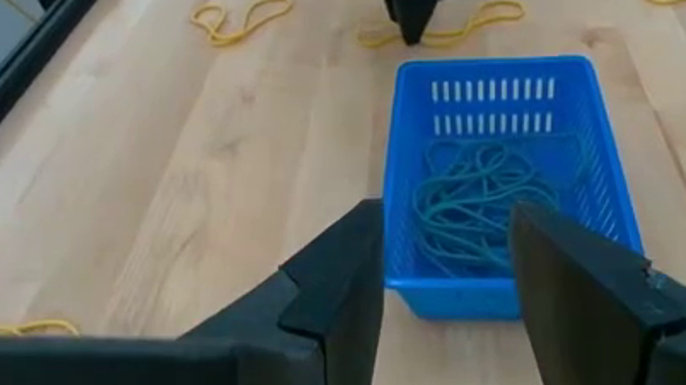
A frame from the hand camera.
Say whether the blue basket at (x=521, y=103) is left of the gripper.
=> No.
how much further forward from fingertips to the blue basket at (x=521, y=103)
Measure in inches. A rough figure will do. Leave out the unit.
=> 9
